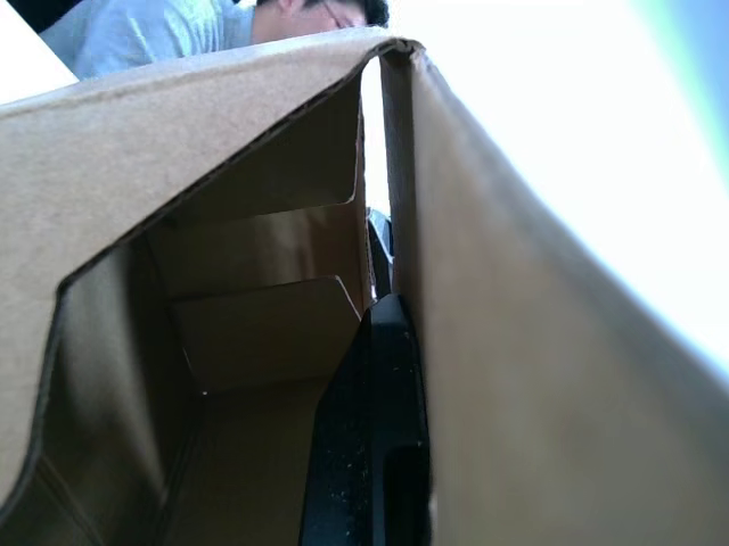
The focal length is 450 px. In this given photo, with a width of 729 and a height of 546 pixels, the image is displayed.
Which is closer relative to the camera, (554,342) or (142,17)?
(554,342)

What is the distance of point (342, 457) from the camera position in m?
0.058

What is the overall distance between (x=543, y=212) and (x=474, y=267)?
0.042 ft

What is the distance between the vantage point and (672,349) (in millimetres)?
40

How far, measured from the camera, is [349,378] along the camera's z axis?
0.068 meters

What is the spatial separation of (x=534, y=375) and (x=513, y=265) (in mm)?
13

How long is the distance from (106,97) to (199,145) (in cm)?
1.4

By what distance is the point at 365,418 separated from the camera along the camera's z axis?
6.2 cm

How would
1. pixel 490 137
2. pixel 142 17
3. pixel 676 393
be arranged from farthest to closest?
pixel 142 17, pixel 490 137, pixel 676 393

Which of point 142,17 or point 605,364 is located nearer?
point 605,364

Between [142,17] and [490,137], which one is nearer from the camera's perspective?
[490,137]

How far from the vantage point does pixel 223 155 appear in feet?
0.162

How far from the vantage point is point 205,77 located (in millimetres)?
53

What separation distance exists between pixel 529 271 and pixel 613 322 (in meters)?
0.010

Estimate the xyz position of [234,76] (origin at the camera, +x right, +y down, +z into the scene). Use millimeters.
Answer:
(-15, -23, 52)

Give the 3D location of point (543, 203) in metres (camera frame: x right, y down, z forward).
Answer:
(0.021, -0.008, 0.053)

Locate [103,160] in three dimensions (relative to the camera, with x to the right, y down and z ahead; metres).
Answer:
(-0.030, -0.013, 0.051)

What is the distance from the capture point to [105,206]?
4.9cm

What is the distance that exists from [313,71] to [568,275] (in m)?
0.037

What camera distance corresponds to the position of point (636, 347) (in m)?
0.041

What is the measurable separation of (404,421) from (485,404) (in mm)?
11

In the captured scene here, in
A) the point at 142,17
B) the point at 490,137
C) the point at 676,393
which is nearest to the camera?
the point at 676,393

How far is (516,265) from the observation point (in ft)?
0.168
